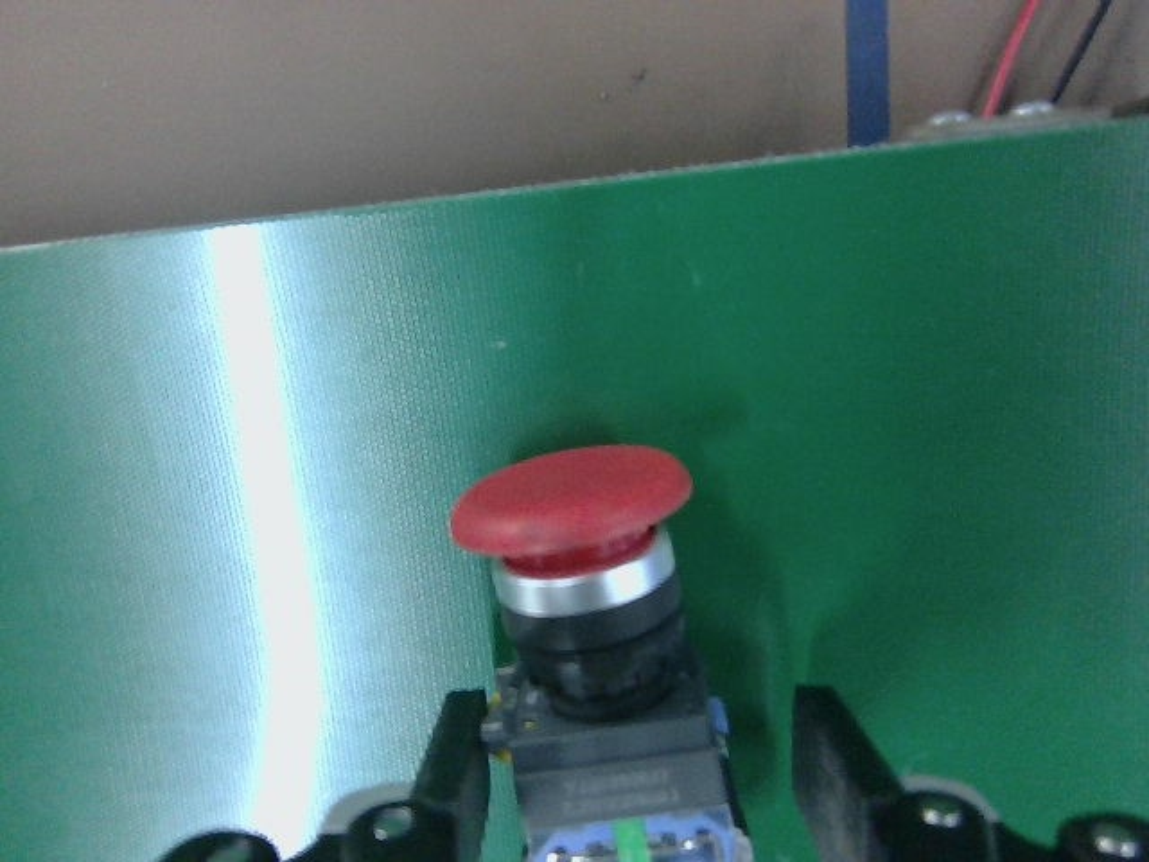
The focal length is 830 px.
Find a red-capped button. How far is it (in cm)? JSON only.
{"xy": [557, 512], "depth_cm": 12.3}
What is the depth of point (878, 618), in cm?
15.5
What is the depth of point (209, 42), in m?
0.211
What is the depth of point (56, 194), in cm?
22.0
